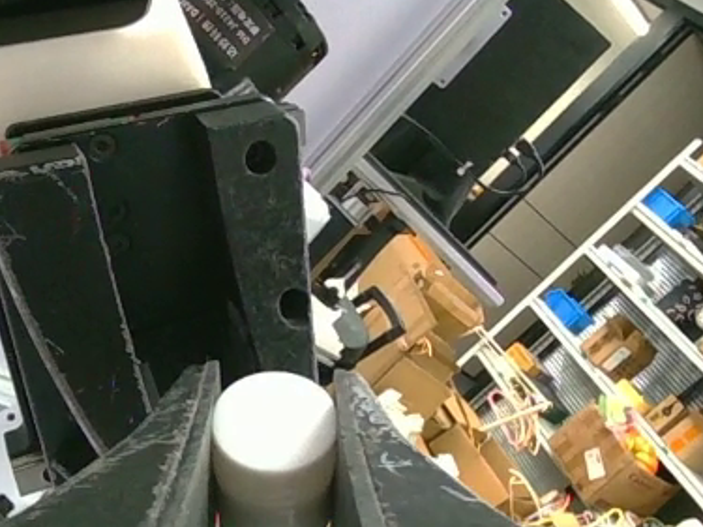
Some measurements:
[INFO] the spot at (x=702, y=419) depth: 375.6 centimeters
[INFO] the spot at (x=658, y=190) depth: 431.0 centimeters
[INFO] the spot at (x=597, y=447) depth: 375.5 centimeters
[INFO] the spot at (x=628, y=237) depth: 445.4 centimeters
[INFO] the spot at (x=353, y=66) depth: 80.8 centimeters
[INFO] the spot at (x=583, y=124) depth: 501.7 centimeters
